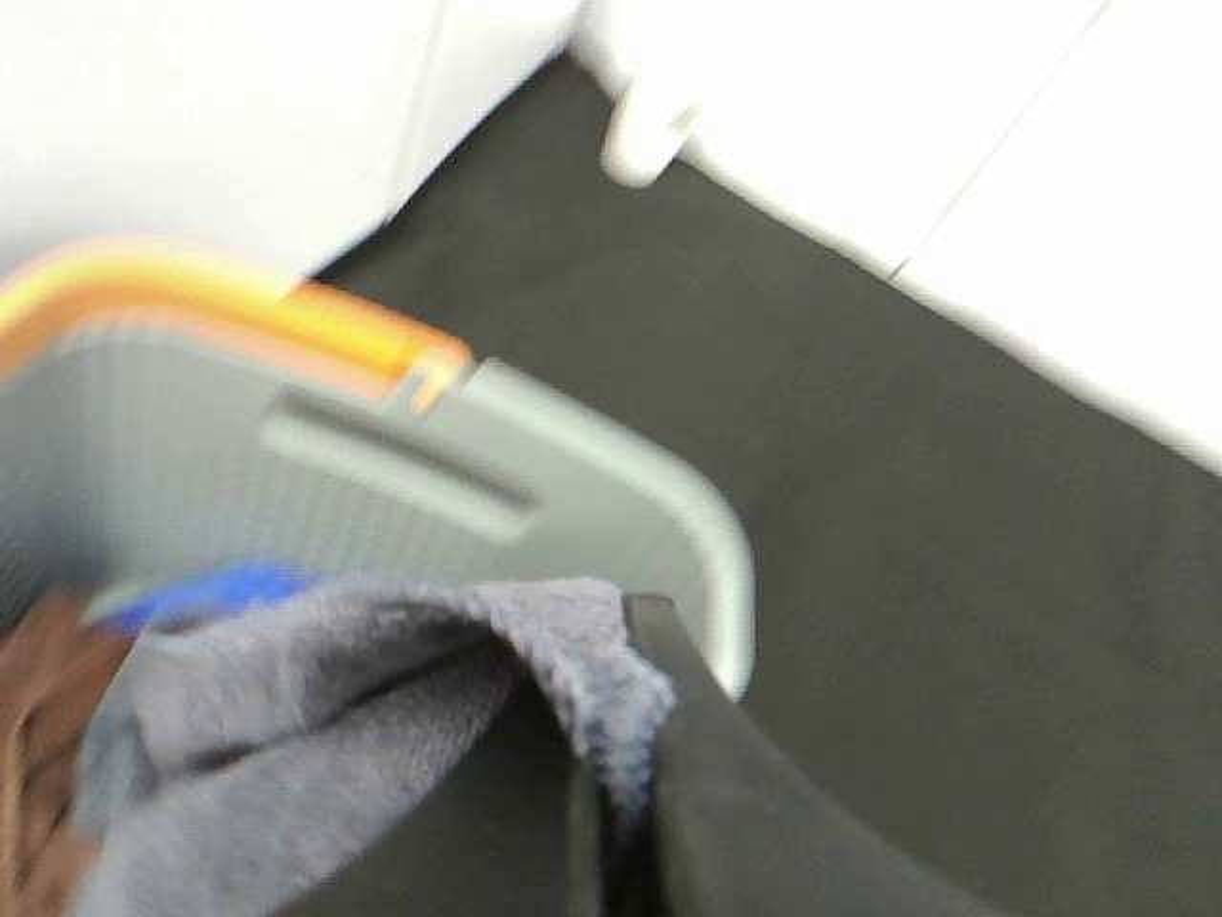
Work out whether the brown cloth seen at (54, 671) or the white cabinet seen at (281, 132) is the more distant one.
Between the brown cloth seen at (54, 671) and the white cabinet seen at (281, 132), the one lying at greater depth is the white cabinet.
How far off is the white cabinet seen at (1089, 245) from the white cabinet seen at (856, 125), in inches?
Taking depth into account, the white cabinet seen at (856, 125) and the white cabinet seen at (1089, 245) are 9.5 in apart.
